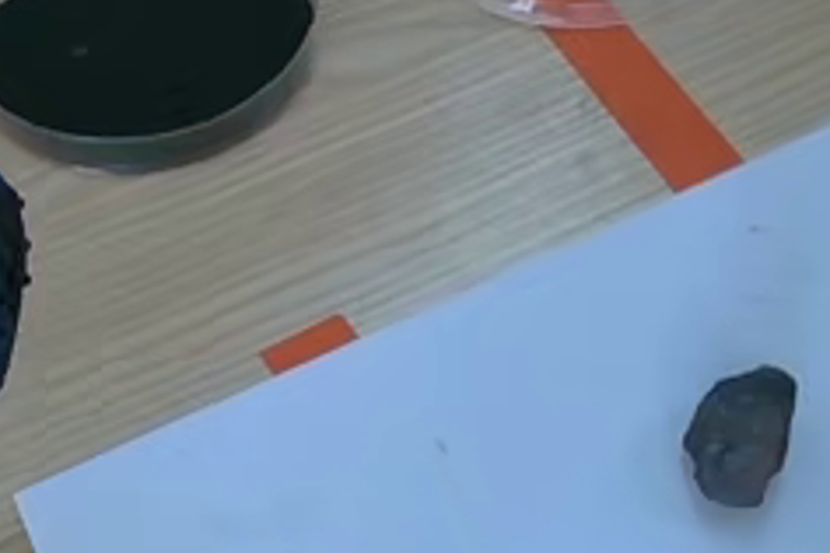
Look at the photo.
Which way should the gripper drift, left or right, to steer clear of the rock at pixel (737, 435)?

Left.

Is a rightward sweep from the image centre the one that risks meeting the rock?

Yes.

